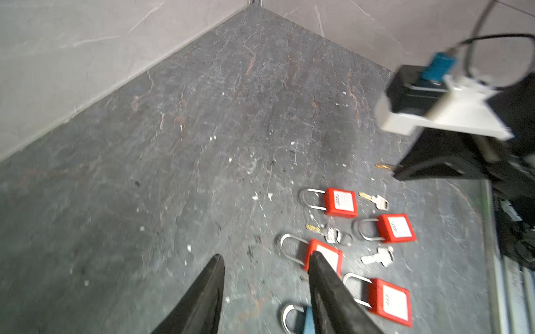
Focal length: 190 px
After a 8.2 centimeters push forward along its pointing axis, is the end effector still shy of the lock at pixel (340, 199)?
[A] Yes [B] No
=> [A] Yes
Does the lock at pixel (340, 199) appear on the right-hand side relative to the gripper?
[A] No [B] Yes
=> [B] Yes
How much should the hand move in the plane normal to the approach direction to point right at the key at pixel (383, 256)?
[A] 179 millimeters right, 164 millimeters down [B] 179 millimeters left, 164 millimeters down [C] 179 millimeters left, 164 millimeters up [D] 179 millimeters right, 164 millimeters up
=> [A] 179 millimeters right, 164 millimeters down
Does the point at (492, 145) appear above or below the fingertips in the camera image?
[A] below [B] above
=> [B] above
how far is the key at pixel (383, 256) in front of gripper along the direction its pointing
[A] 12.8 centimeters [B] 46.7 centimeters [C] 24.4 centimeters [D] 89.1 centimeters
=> [A] 12.8 centimeters
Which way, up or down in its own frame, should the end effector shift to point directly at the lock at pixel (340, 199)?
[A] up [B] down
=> [B] down
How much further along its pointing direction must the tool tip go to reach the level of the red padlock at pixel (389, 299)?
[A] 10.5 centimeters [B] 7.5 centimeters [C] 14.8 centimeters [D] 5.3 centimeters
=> [B] 7.5 centimeters
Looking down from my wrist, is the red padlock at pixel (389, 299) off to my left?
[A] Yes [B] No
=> [B] No
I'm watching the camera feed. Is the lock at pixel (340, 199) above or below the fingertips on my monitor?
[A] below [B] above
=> [B] above
